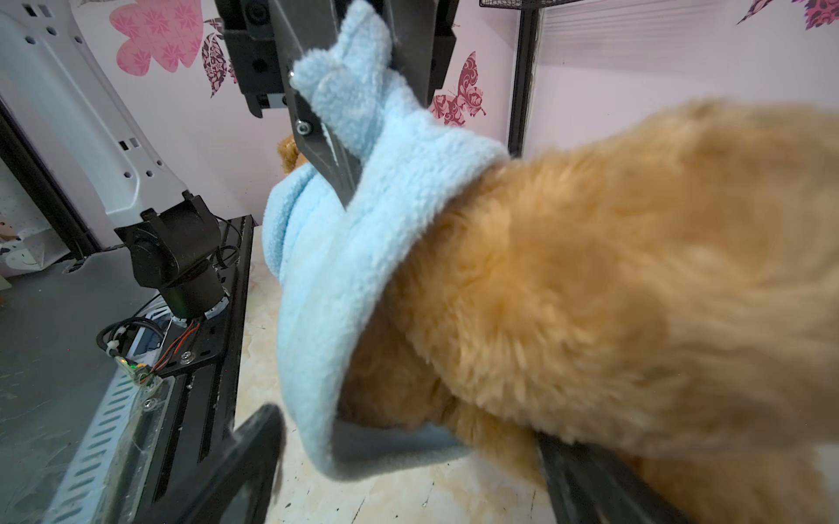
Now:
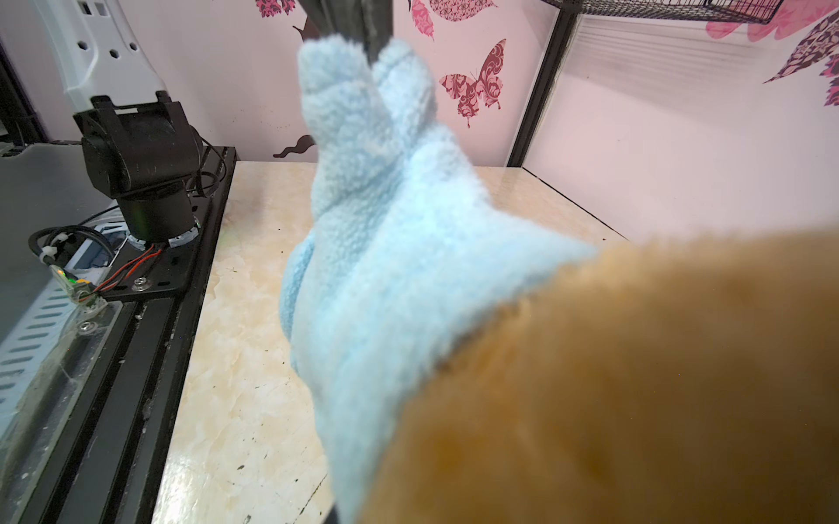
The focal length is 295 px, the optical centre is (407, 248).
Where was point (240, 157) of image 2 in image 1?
[257, 223]
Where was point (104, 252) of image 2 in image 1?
[155, 335]
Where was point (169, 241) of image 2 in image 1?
[205, 314]
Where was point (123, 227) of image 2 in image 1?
[167, 310]
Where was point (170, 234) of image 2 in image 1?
[205, 308]
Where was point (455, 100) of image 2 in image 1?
[440, 118]
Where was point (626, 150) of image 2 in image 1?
[618, 122]
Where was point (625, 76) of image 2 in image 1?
[599, 52]
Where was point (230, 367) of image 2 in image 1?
hidden
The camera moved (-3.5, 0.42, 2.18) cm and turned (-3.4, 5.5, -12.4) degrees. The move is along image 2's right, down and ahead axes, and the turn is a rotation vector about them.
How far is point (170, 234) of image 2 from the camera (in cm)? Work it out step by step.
Same point in image 1: (205, 308)
Lens distortion: small
With the camera's turn undone = (205, 308) rotated by (3.4, -5.5, 12.4) degrees = (155, 243)
Parallax in x = 155 − 170 = -15 px
Pixels from centre = 155 − 407 = -252 px
Depth = (focal length × move right − pixels from centre × move ahead) / parallax = (295 × (-3.5) − (-252) × 2.18) / (-15) = (-1032.5 − (-549.36)) / (-15) = -483.14 / (-15) = 32.2 cm
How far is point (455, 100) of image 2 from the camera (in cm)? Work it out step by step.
Same point in image 1: (440, 118)
Lens distortion: small, but non-square pixels can throw off triangulation
Estimated depth ≈ 72.4 cm
